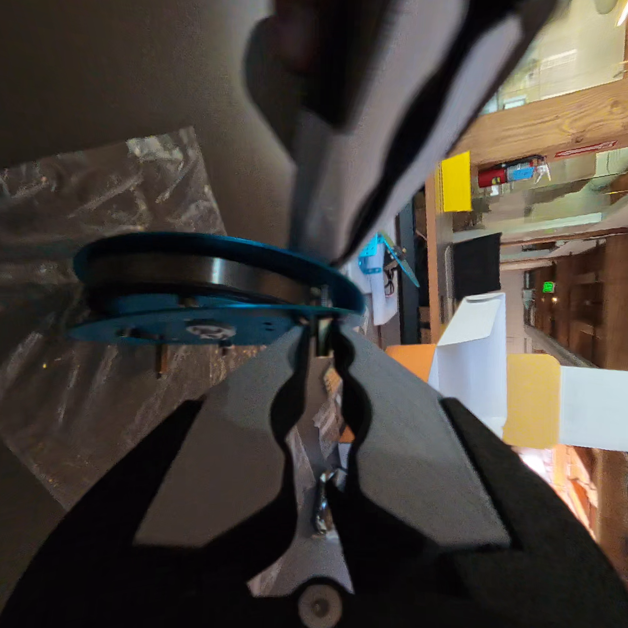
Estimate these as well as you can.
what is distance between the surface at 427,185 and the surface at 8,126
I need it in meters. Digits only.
1.330
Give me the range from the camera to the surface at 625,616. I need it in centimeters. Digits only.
4.7
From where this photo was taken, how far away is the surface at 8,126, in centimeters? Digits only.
16.0
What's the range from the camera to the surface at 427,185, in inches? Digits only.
52.9
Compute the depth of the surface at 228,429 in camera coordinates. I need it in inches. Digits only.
3.3
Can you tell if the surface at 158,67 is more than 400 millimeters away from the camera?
No
